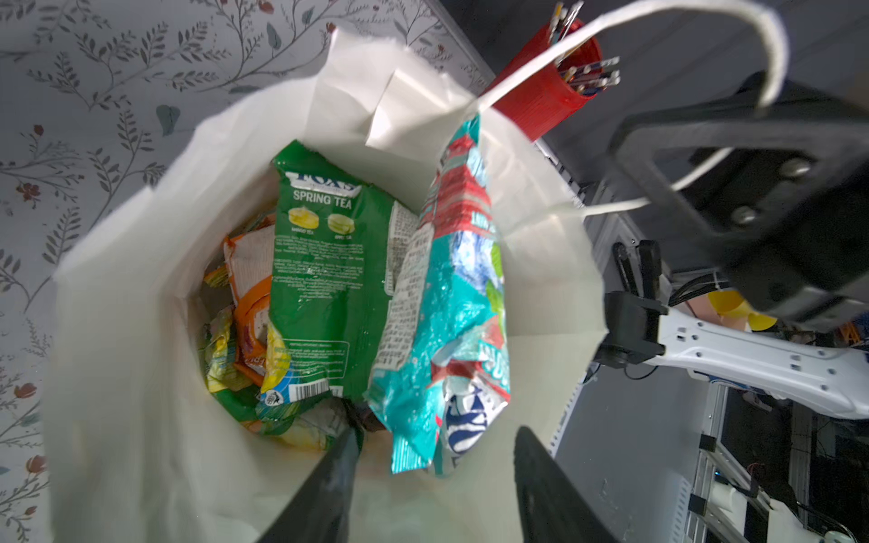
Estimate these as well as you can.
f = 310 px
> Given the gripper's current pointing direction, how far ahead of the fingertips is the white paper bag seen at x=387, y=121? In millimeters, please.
Approx. 108 millimeters.
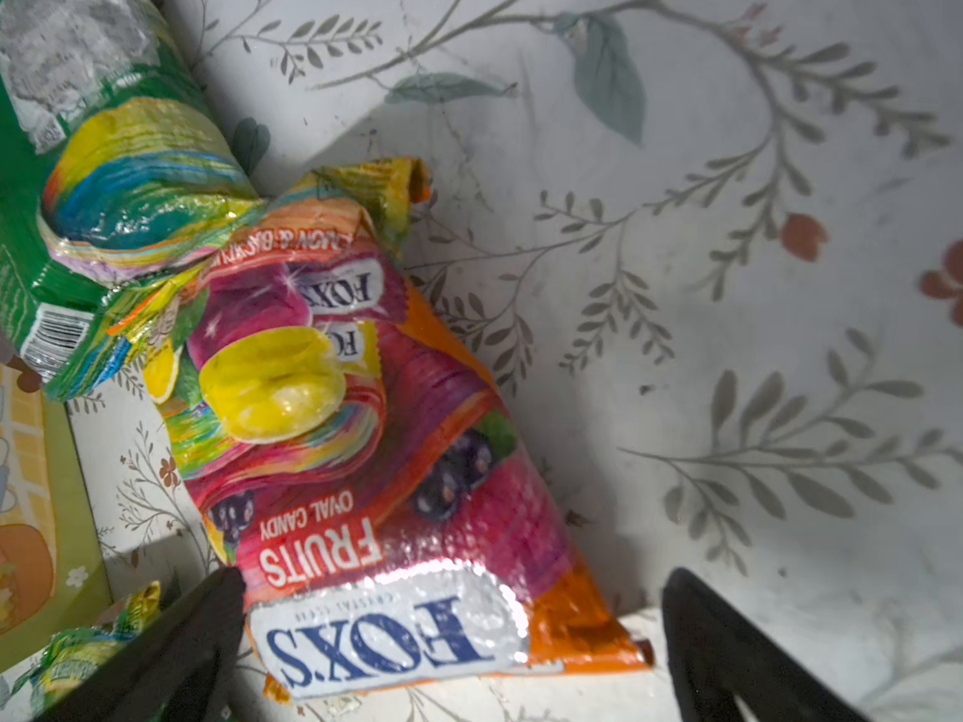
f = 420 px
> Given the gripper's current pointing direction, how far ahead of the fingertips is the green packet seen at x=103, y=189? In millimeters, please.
Approx. 79 millimeters.
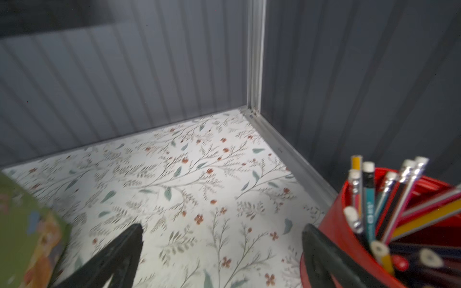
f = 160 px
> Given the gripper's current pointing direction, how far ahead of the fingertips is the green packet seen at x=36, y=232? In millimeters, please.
Approx. 89 millimeters.
